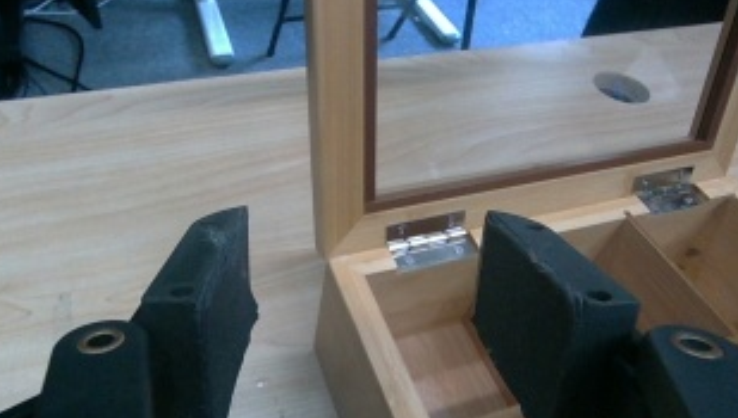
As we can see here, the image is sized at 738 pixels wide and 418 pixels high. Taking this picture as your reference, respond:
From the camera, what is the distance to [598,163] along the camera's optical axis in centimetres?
26.3

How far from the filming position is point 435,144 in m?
0.231

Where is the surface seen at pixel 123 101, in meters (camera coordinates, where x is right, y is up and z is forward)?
(-0.187, 0.082, 0.380)

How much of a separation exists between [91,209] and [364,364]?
211 mm

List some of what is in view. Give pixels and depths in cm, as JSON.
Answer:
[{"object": "box", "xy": [373, 306], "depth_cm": 20.1}]

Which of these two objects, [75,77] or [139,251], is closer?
[139,251]

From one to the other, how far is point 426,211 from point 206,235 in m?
0.146

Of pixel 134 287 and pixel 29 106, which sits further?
pixel 29 106

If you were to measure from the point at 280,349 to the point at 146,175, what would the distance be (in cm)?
15.5

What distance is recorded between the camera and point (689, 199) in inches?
11.01

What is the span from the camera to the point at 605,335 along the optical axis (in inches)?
3.02

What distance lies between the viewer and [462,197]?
231mm

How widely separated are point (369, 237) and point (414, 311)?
5.3 centimetres

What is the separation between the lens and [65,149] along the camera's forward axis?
337 mm

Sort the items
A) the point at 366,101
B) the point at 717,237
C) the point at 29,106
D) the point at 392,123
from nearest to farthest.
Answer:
the point at 366,101 < the point at 392,123 < the point at 717,237 < the point at 29,106

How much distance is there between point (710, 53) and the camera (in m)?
0.273

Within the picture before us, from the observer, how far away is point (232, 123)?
381 millimetres

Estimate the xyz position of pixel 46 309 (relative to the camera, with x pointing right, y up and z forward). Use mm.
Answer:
(-169, -53, 254)
